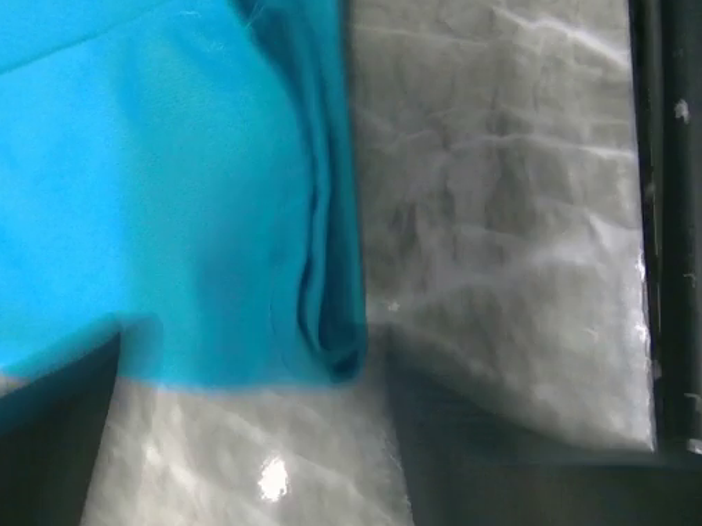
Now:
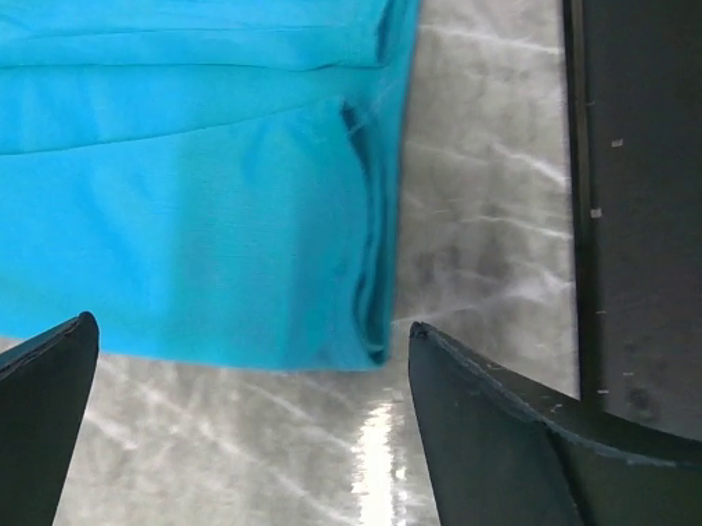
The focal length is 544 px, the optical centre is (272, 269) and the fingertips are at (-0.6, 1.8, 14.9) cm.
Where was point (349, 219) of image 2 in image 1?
[280, 170]
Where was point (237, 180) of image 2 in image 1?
[117, 123]
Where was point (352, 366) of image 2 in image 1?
[313, 381]
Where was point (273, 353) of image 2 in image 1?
[210, 367]
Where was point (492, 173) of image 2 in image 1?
[498, 61]
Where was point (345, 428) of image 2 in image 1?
[321, 451]
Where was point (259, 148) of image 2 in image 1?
[137, 71]
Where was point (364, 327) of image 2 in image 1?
[318, 333]
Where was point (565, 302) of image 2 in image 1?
[629, 262]
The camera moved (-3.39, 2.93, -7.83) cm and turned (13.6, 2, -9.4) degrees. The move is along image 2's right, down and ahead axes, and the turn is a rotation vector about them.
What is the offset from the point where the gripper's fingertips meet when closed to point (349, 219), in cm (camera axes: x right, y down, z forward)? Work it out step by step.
Match in image 1: (280, 170)
Lens distortion: small
With the camera's turn undone = (280, 170) rotated by (-13.6, -2, 9.4) degrees = (266, 301)
Disparity in x = 266 - 349 = -83 px
Pixels from centre = 266 - 272 = -6 px
Depth = (focal length * move right - pixels from centre * move ahead) / disparity = (544 * (-3.39) - (-6) * (-7.83)) / (-83) = (-1844.16 - 46.98) / (-83) = -1891.14 / (-83) = 22.8 cm
Right of the camera = (x - centre x) * depth / focal length = (349 - 272) * 22.8 / 544 = 3.2 cm
Down from the camera = (y - centre y) * depth / focal length = (219 - 269) * 22.8 / 544 = -2.1 cm
Offset = (right, down, depth) - fingertips = (3.2, -2.1, 22.8) - (-0.6, 1.8, 14.9) = (3.8, -3.9, 7.9) cm
Between the fingers? no
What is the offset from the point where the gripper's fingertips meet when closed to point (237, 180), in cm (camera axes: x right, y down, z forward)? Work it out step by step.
Match in image 1: (117, 123)
Lens distortion: small
With the camera's turn undone = (117, 123) rotated by (-13.6, -2, 9.4) degrees = (118, 230)
Disparity in x = 118 - 237 = -119 px
Pixels from centre = 118 - 272 = -154 px
Depth = (focal length * move right - pixels from centre * move ahead) / disparity = (544 * (-3.39) - (-154) * (-7.83)) / (-119) = (-1844.16 - 1205.82) / (-119) = -3049.98 / (-119) = 25.6 cm
Right of the camera = (x - centre x) * depth / focal length = (237 - 272) * 25.6 / 544 = -1.6 cm
Down from the camera = (y - centre y) * depth / focal length = (180 - 269) * 25.6 / 544 = -4.2 cm
Offset = (right, down, depth) - fingertips = (-1.6, -4.2, 25.6) - (-0.6, 1.8, 14.9) = (-1.0, -6.0, 10.7) cm
Between the fingers? no
